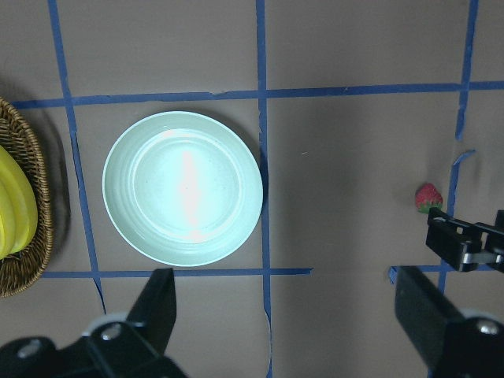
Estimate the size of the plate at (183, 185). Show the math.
Actual span ≈ 19.9 cm
Opposite edges: (125, 131), (239, 246)
Span in pixels = √((239 − 125)² + (246 − 131)²) = 162 px
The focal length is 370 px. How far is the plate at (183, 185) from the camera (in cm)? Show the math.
Distance from the camera = focal length × actual span / span in pixels = 370 × 19.9 / 162 = 45.5 cm
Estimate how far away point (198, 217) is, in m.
0.482
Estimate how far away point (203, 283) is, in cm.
51.5
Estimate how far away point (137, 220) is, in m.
0.480
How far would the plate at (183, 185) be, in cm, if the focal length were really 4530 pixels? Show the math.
Distance from the camera = focal length × actual span / span in pixels = 4530 × 19.9 / 162 = 556.5 cm
